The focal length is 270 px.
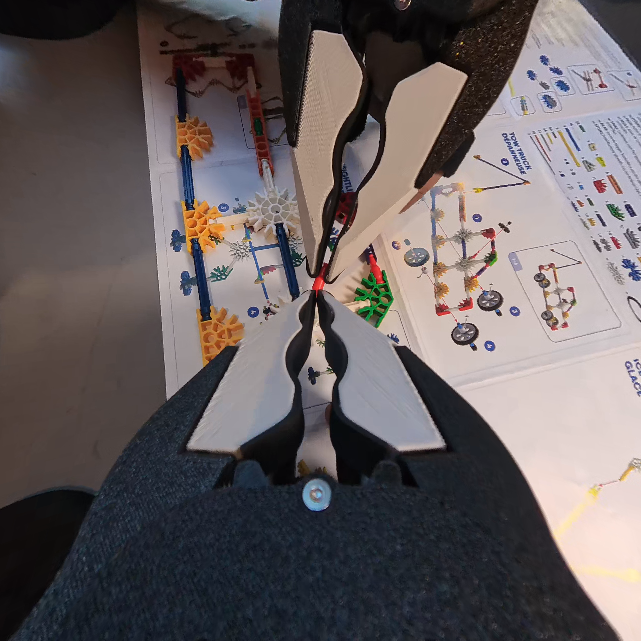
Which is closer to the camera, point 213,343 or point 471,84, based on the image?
point 471,84

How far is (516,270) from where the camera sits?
18.3 centimetres

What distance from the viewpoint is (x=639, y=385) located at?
0.164 metres

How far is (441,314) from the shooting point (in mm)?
171

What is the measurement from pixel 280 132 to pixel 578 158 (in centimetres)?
23.8

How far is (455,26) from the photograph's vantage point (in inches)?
3.83

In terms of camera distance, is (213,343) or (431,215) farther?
(431,215)

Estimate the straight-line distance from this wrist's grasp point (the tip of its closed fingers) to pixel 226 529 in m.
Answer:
0.119

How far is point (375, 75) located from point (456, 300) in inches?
5.12

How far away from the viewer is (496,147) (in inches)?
8.36

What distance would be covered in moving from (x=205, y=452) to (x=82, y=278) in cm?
16.2

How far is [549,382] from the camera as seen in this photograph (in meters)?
0.162

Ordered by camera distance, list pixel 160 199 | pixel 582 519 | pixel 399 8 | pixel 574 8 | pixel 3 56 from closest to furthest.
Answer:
pixel 399 8 < pixel 582 519 < pixel 160 199 < pixel 3 56 < pixel 574 8

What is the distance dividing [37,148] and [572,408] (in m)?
0.382

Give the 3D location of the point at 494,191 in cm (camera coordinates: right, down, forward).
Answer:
(13.0, -9.6, 20.0)

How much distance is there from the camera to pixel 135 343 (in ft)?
0.502

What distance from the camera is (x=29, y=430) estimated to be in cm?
13.7

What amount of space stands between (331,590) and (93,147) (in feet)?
0.889

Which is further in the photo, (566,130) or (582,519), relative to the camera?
(566,130)

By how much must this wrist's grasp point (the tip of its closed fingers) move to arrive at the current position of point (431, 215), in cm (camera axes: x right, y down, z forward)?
(7.9, -6.1, 3.9)

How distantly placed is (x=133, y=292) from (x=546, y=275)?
0.268 meters

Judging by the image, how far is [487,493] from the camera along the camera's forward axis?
0.056m

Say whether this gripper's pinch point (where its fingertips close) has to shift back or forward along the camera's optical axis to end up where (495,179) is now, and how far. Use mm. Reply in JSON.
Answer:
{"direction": "forward", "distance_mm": 51}

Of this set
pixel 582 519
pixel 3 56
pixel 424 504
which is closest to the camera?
pixel 424 504

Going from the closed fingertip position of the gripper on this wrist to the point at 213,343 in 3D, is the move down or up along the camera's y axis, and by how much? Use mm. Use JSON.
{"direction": "down", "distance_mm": 27}

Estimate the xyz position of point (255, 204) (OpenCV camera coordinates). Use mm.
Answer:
(-43, -77, 178)

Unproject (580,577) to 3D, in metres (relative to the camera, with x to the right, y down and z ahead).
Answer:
(0.128, 0.127, 0.133)
